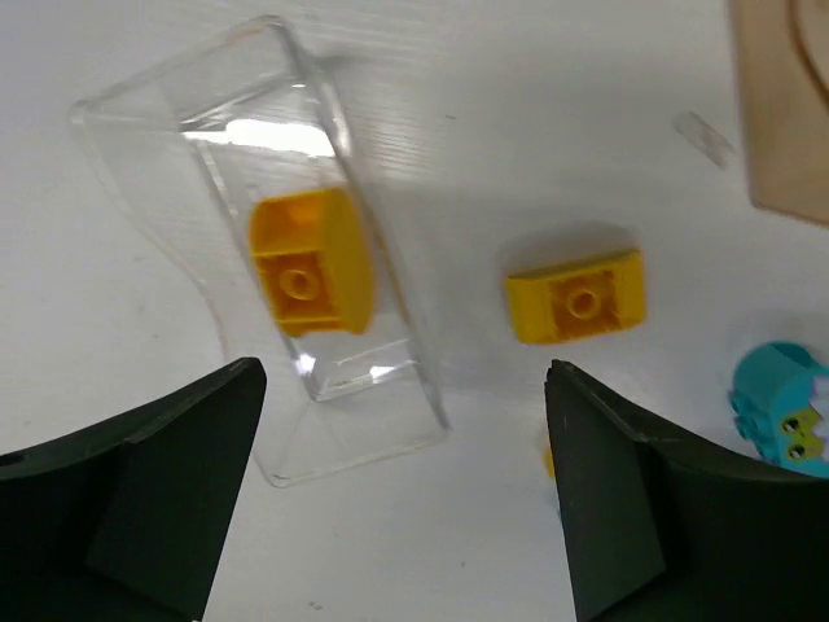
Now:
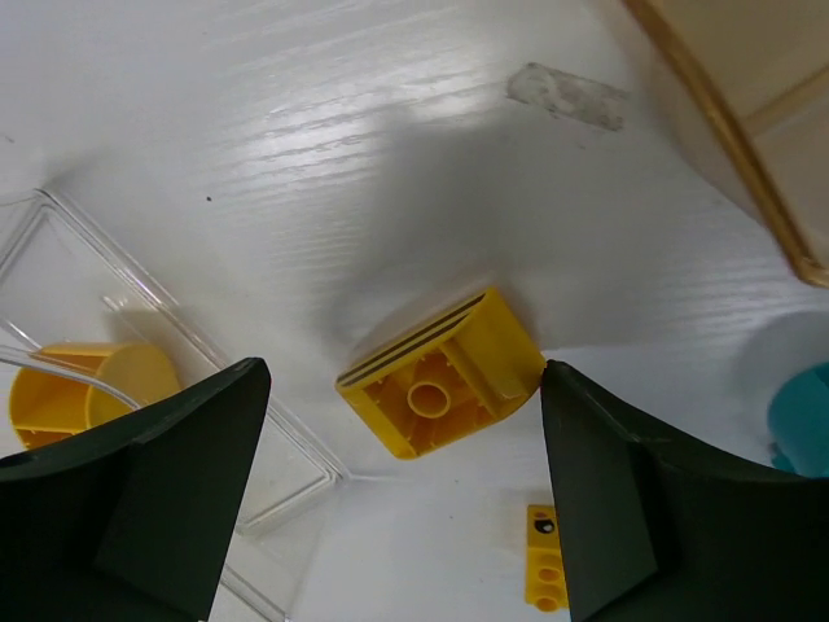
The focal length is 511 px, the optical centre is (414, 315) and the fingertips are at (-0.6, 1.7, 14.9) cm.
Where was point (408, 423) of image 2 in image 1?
[559, 316]
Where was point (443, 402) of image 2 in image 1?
[591, 308]
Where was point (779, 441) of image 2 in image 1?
[741, 385]
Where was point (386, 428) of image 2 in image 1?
[535, 317]
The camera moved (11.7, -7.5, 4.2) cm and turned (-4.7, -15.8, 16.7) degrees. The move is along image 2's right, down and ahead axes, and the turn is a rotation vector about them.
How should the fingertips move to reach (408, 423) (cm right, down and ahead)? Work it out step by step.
Match in image 1: (559, 316)
Lens distortion: small
Without the rotation = (559, 316) rotated by (4.7, 15.8, -16.7) degrees = (715, 202)
Shift in x = 715 - 408 = 307 px
Pixels from centre = 715 - 414 = 301 px
Depth = (focal length * move right - pixels from centre * move ahead) / shift = (511 * 11.7 - 301 * 4.2) / 307 = (5978.7 - 1264.2) / 307 = 4714.5 / 307 = 15.4 cm
Right of the camera = (x - centre x) * depth / focal length = (408 - 414) * 15.4 / 511 = -0.2 cm
Down from the camera = (y - centre y) * depth / focal length = (423 - 315) * 15.4 / 511 = 3.3 cm
From the fingertips = (right, down, depth) - fingertips = (-0.2, 3.3, 15.4) - (-0.6, 1.7, 14.9) = (0.4, 1.6, 0.5) cm
If I closed now, would that point be between the fingertips? maybe
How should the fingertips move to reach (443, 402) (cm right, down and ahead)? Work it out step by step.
Match in image 1: (591, 308)
Lens distortion: small
Without the rotation = (591, 308) rotated by (4.7, 15.8, -16.7) degrees = (753, 181)
Shift in x = 753 - 443 = 310 px
Pixels from centre = 753 - 414 = 339 px
Depth = (focal length * move right - pixels from centre * move ahead) / shift = (511 * 11.7 - 339 * 4.2) / 310 = (5978.7 - 1423.8) / 310 = 4554.9 / 310 = 14.7 cm
Right of the camera = (x - centre x) * depth / focal length = (443 - 414) * 14.7 / 511 = 0.8 cm
Down from the camera = (y - centre y) * depth / focal length = (402 - 315) * 14.7 / 511 = 2.5 cm
From the fingertips = (right, down, depth) - fingertips = (0.8, 2.5, 14.7) - (-0.6, 1.7, 14.9) = (1.4, 0.8, -0.2) cm
If I closed now, would that point be between the fingertips? yes
